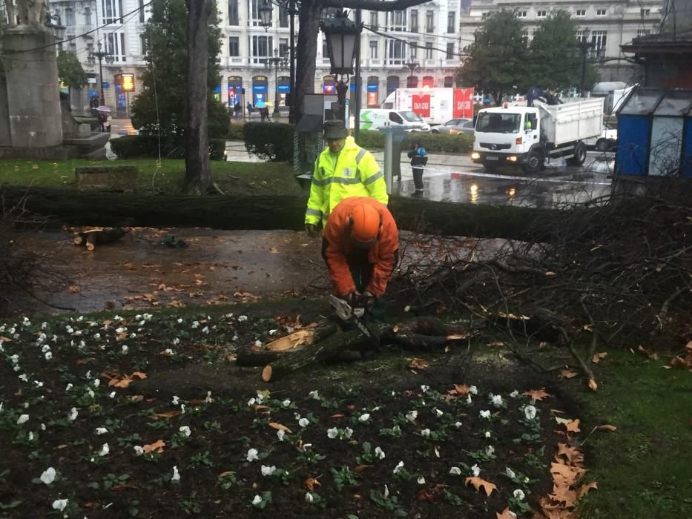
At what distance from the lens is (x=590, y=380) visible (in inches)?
202

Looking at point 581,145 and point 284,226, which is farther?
point 581,145

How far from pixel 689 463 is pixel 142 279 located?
22.4ft

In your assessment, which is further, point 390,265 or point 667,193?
point 667,193

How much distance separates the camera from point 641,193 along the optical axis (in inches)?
286

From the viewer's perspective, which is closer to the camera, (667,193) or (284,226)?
(667,193)

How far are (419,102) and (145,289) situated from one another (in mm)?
40058

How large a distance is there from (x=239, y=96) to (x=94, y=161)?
54.3 m

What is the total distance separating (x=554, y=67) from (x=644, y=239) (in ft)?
150

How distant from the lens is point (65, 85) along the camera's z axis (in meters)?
48.2

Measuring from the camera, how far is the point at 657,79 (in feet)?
38.7

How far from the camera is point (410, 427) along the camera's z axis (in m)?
4.43

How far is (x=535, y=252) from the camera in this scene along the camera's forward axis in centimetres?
751

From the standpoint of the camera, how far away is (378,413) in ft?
15.1

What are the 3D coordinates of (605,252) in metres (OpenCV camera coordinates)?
(2.25, -0.06, 6.55)

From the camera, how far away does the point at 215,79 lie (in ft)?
81.5

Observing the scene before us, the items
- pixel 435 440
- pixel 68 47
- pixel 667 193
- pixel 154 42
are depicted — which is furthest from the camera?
pixel 68 47

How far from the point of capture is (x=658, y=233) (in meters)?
6.56

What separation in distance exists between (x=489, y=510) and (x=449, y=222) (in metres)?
5.33

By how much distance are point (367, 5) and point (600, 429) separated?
15.5 meters

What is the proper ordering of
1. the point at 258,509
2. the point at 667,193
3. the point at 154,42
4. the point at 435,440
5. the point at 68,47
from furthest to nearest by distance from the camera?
the point at 68,47, the point at 154,42, the point at 667,193, the point at 435,440, the point at 258,509

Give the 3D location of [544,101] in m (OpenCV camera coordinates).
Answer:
(7.41, -5.90, 28.22)

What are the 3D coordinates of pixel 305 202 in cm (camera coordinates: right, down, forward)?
(-51, -70, 938)
